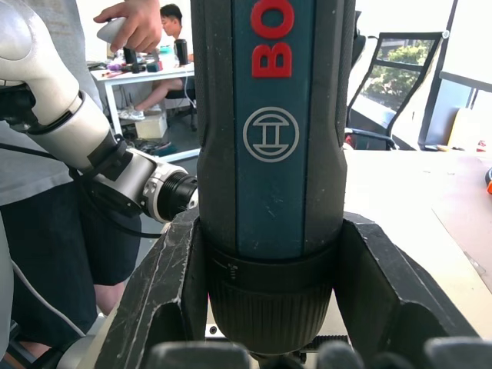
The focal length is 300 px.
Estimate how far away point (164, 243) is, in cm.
7.1
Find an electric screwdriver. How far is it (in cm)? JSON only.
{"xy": [272, 65], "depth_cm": 6.0}
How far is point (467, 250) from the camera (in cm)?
36.5
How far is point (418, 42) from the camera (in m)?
1.140
